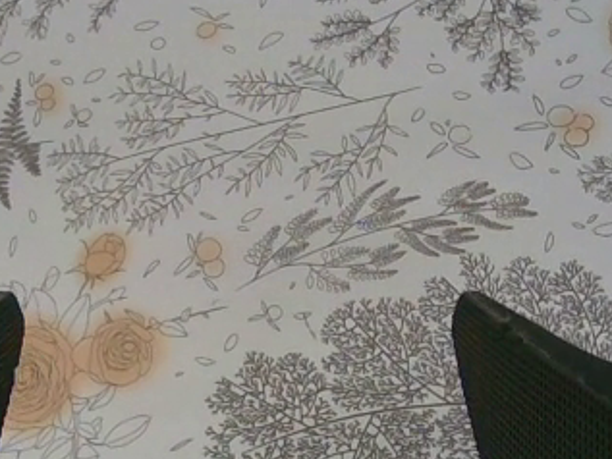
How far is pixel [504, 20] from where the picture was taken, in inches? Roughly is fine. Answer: 12 inches or so.
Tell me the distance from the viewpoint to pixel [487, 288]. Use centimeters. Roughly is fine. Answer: That's 28 centimeters.
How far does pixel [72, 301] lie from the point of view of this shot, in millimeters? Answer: I'd say 302 millimeters.
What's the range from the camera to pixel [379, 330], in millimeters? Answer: It's 279 millimeters away.
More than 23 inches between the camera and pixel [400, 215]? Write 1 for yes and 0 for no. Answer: 0
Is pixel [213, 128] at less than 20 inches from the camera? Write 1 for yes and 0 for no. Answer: 1
